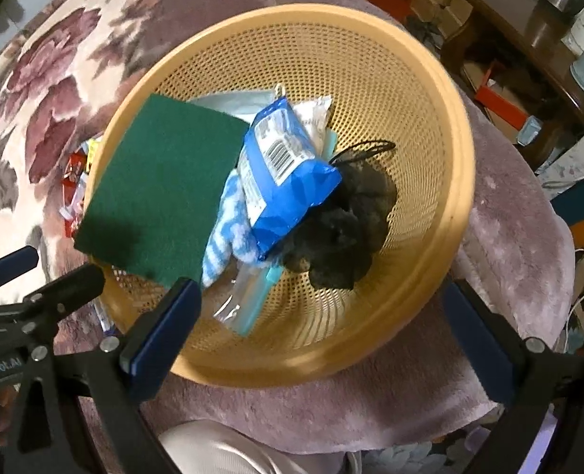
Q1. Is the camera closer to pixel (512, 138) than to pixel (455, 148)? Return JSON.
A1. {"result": false}

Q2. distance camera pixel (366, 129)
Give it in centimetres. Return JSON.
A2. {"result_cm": 22.4}

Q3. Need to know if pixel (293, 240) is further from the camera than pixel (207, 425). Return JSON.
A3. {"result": false}

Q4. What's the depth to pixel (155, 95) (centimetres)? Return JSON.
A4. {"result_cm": 21.0}

